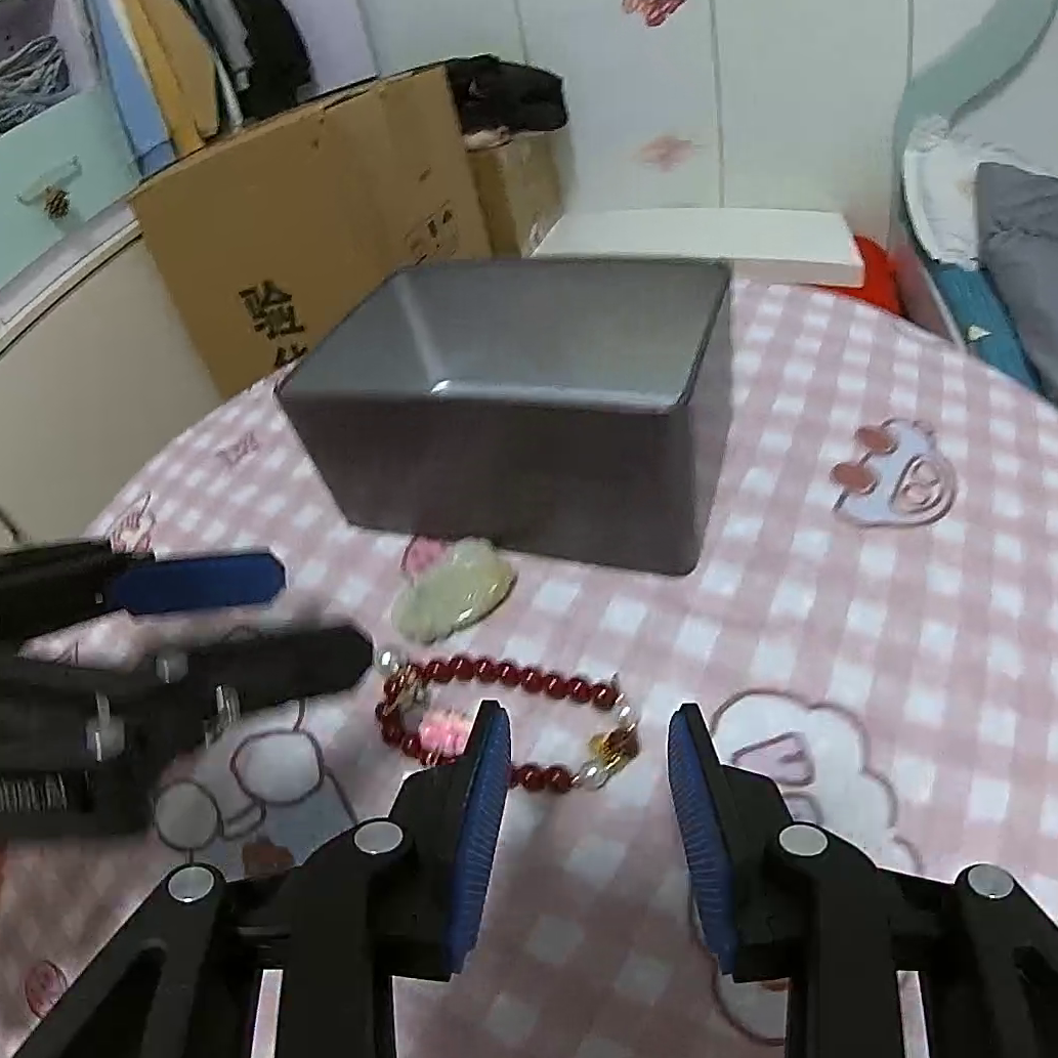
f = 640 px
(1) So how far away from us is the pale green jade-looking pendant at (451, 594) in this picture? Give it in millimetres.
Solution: approx. 203 millimetres
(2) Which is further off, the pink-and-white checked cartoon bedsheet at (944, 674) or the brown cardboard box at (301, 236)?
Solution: the brown cardboard box
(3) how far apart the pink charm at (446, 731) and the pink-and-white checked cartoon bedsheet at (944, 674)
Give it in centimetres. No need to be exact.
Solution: approx. 15 centimetres
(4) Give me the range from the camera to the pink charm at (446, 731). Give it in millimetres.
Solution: approx. 172 millimetres
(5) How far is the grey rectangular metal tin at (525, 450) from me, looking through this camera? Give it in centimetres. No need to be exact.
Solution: approx. 18 centimetres
